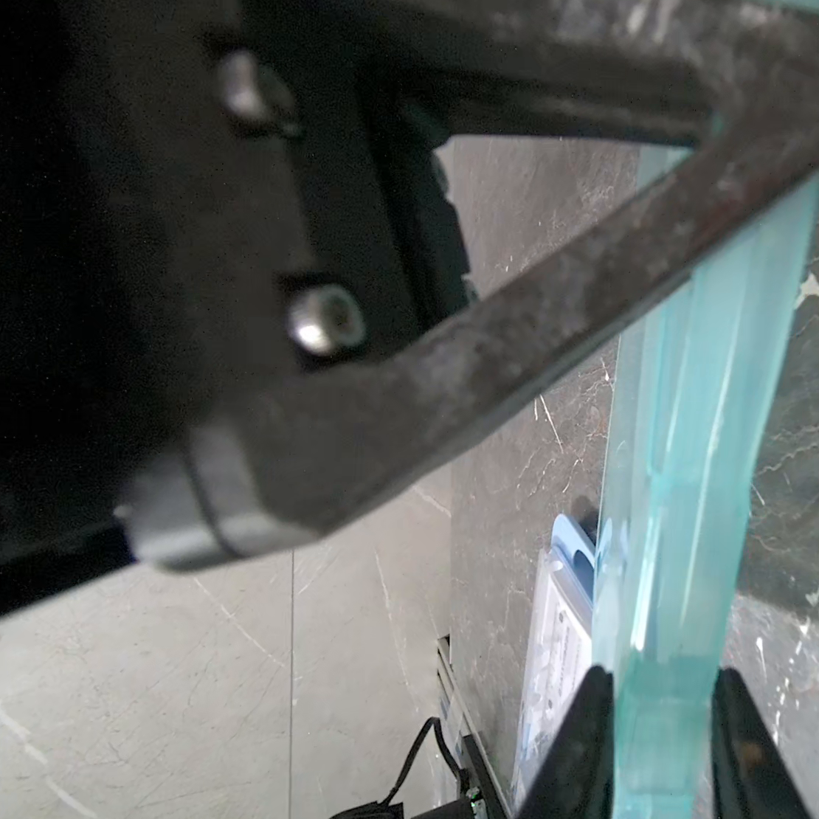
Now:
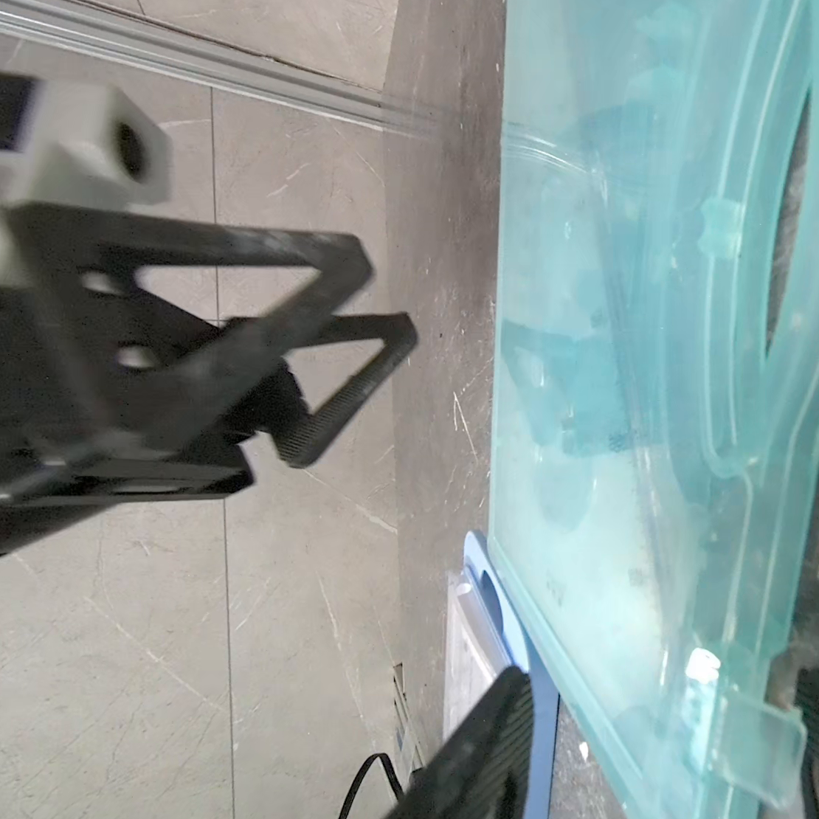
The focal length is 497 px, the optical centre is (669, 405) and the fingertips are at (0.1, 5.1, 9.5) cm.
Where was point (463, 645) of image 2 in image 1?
[558, 616]
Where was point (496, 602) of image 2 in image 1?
[590, 578]
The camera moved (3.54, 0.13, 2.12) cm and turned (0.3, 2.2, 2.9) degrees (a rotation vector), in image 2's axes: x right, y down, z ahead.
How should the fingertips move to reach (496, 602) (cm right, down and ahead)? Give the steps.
Match in image 1: (590, 578)
Lens distortion: small
Corrected for the turn = (590, 578) rotated by (-0.3, -2.2, -2.9) degrees = (579, 586)
Parallax in x = 579 - 496 = 83 px
Pixels from centre = 579 - 669 = -90 px
Depth = (focal length * move right - pixels from centre * move ahead) / parallax = (497 * 3.54 - (-90) * 2.12) / 83 = (1759.38 - (-190.8)) / 83 = 1950.18 / 83 = 23.5 cm
Right of the camera ~ -8.2 cm
Down from the camera ~ 8.7 cm
From the fingertips = (right, down, depth) - fingertips = (-8.2, 8.7, 23.5) - (0.1, 5.1, 9.5) = (-8.3, 3.6, 14.0) cm
Between the fingers? no
